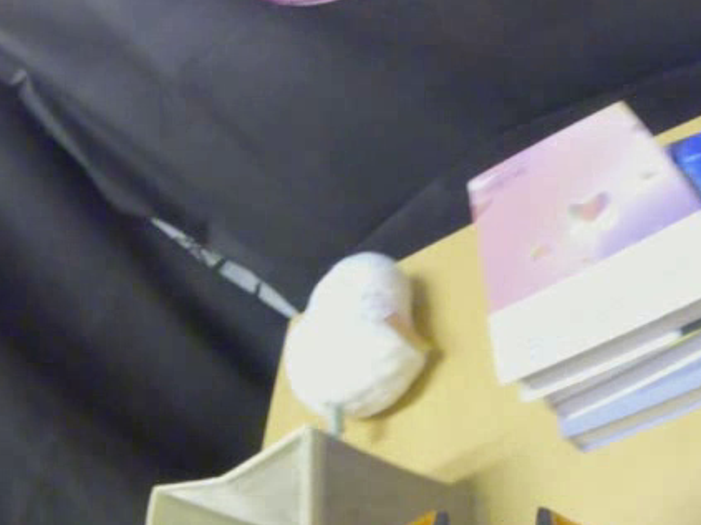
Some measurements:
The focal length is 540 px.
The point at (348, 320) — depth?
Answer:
47.2 cm.
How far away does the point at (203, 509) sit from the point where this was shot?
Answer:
37.7 cm.
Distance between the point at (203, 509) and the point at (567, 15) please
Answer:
68.4 cm.
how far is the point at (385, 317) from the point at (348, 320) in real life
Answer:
3.2 cm.
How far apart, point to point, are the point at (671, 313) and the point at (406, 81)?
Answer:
51.0 cm.
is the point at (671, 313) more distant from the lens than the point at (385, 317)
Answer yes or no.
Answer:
No.
